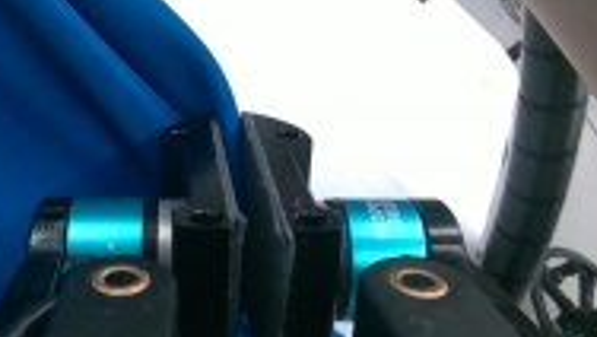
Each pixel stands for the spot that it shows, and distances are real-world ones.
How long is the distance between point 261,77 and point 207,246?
13.9 cm

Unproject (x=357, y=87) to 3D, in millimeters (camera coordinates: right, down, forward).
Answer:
(19, -29, 252)

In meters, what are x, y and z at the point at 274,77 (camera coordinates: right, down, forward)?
(-0.008, -0.029, 0.223)

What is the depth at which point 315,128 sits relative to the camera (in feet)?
0.731

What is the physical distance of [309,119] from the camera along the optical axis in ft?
0.734

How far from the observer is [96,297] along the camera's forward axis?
6.8cm

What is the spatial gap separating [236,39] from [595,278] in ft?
4.645

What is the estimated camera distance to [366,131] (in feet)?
0.790

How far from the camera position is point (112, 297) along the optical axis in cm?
6.9

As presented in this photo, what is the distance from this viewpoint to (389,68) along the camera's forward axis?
27.6cm

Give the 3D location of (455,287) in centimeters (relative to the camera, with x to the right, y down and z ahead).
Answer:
(1.6, 1.2, 7.6)

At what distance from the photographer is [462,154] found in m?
0.276

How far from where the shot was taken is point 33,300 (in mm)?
75

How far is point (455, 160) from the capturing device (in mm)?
270
